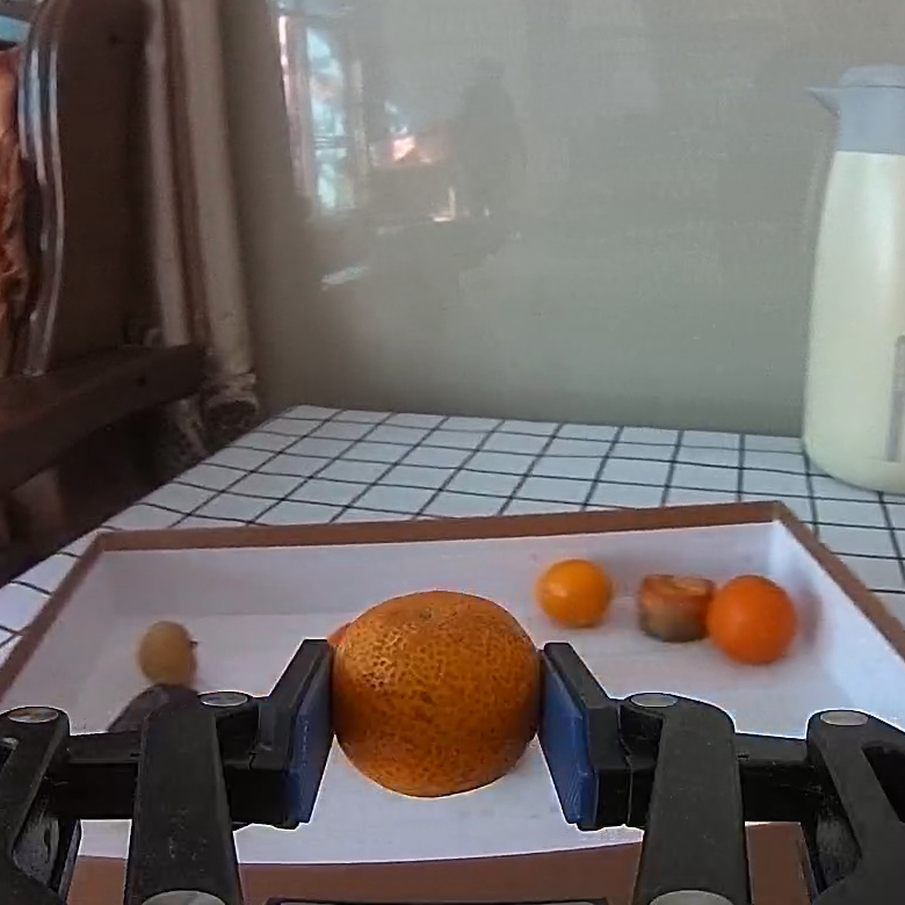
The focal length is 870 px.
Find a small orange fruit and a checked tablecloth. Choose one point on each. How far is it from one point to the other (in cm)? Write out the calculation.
Small orange fruit: pixel (573, 589), depth ≈ 38.1 cm
Checked tablecloth: pixel (671, 464), depth ≈ 58.3 cm
Offset across the image ≈ 11.2 cm
Depth offset = 58.3 - 38.1 = 20.2 cm
Distance = sqrt(offset across the image^2 + depth offset^2) = sqrt(11.2^2 + 20.2^2) = 23.1 cm
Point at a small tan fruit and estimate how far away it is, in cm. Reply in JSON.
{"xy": [165, 649], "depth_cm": 34.2}
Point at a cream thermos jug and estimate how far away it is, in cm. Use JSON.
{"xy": [903, 301], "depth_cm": 47.0}
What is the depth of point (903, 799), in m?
0.080
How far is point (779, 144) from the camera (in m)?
0.597
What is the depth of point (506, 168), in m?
0.679
